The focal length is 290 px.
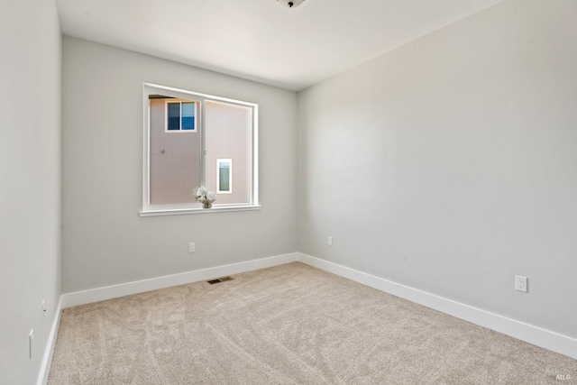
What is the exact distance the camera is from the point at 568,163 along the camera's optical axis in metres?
1.97

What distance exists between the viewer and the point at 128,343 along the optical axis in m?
2.09

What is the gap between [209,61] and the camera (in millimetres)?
3346

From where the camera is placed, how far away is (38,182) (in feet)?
5.36

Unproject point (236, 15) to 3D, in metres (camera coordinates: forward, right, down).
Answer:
(2.46, -0.44, -1.50)

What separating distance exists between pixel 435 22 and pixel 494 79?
74cm

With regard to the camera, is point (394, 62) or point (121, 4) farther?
point (394, 62)

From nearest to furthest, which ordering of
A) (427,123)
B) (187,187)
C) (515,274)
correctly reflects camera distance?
(515,274) → (427,123) → (187,187)

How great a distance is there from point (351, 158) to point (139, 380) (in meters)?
2.93

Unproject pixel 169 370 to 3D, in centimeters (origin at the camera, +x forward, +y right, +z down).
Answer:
(181, -75, 111)

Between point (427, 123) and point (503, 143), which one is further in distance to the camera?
point (427, 123)

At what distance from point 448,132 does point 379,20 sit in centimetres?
116

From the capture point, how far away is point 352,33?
2725 millimetres

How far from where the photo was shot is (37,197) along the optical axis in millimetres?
1602

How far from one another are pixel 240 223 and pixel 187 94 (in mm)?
1748

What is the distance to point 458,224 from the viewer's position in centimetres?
256

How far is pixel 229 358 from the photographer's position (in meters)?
1.93

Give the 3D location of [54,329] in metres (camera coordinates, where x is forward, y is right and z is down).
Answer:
(2.13, -1.73, 1.01)

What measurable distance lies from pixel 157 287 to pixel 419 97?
11.2 ft

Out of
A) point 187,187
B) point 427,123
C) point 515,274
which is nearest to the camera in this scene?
point 515,274

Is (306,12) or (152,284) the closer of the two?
(306,12)

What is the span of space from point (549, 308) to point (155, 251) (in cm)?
355

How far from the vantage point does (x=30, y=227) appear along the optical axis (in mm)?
1415
